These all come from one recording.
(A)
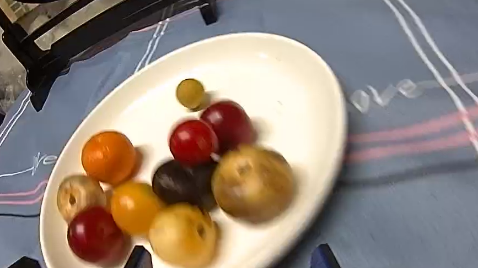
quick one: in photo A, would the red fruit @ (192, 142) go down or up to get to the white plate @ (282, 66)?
up
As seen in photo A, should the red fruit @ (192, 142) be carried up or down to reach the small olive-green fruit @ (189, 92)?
up
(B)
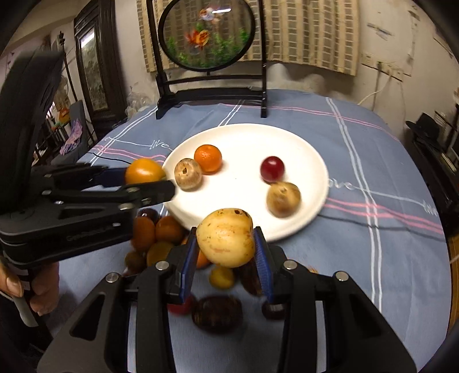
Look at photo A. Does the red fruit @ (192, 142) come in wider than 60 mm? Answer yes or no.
no
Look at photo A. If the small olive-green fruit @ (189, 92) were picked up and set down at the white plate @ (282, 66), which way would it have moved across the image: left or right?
right
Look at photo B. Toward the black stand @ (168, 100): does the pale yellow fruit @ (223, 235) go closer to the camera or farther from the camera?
farther
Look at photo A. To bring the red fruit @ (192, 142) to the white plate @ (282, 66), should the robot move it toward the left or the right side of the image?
right
